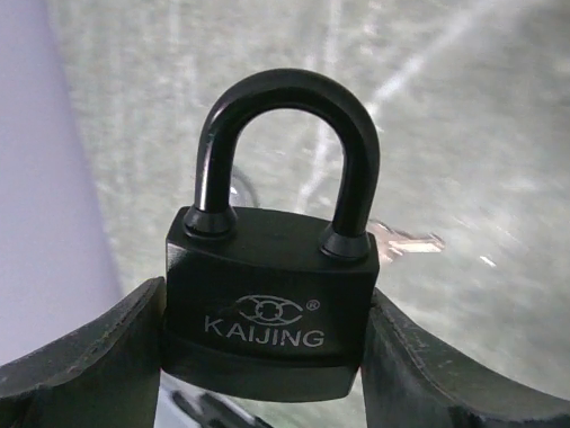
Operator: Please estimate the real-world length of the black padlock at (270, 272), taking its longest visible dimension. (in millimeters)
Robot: 86 mm.
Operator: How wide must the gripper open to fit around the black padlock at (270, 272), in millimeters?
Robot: 53 mm.
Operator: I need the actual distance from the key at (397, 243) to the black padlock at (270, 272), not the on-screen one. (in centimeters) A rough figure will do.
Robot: 14 cm.
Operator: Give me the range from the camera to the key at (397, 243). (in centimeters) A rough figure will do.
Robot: 24 cm.
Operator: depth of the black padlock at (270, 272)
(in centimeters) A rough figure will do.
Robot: 12 cm.
